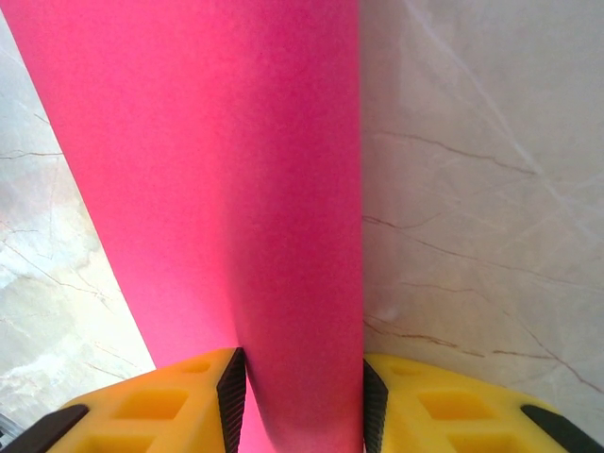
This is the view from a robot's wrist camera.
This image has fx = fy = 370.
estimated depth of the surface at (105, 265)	12.1 centimeters.
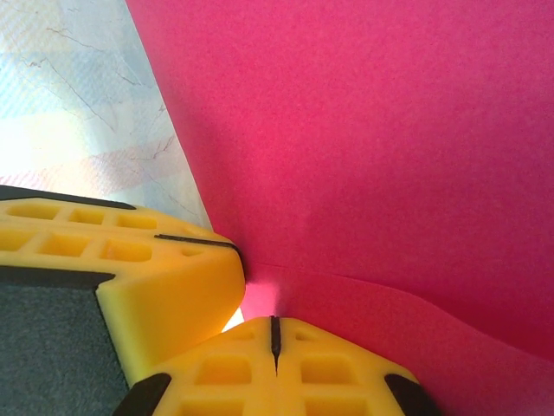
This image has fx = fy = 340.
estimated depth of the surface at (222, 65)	7.3 centimeters.
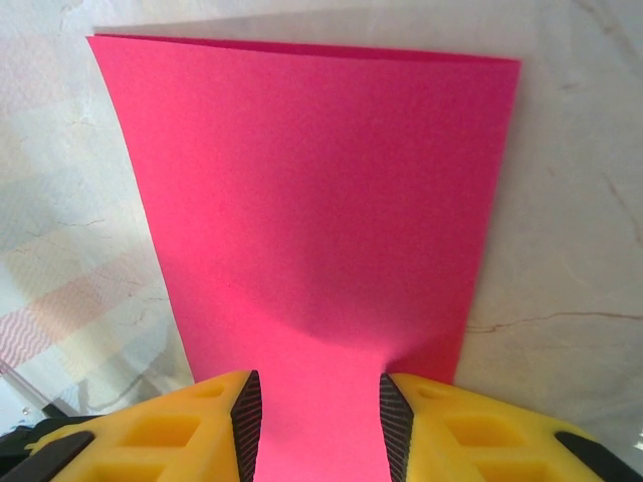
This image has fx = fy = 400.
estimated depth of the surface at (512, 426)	6.4 centimeters.
